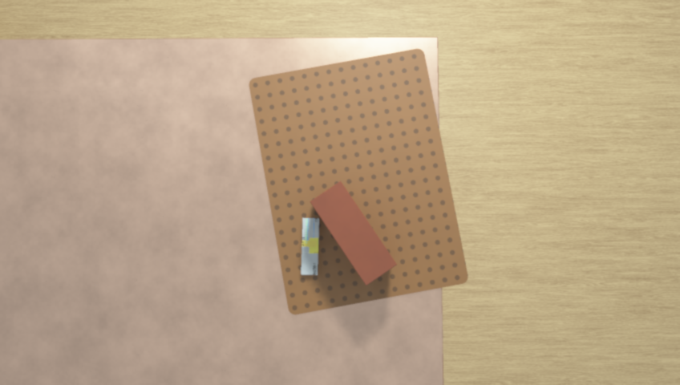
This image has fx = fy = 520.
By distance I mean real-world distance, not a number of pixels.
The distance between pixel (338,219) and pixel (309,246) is 10.7 centimetres.
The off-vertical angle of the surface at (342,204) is 90 degrees.
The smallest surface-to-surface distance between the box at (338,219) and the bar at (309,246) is 0.5 centimetres.
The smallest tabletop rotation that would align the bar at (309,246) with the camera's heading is 2 degrees.
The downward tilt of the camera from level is 87 degrees.
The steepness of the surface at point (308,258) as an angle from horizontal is 0 degrees.
